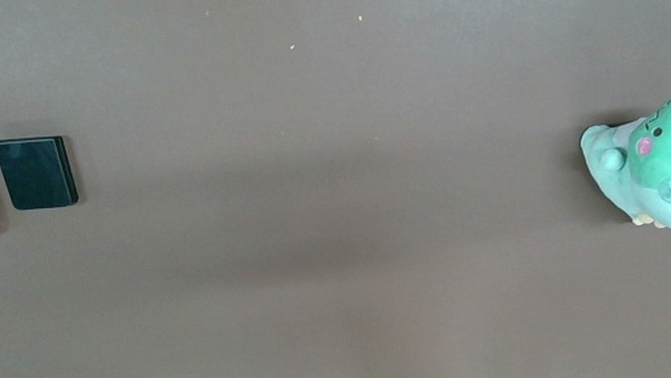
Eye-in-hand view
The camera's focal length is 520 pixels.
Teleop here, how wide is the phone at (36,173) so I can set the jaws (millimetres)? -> 80 millimetres
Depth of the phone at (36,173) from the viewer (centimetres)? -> 59.9 centimetres
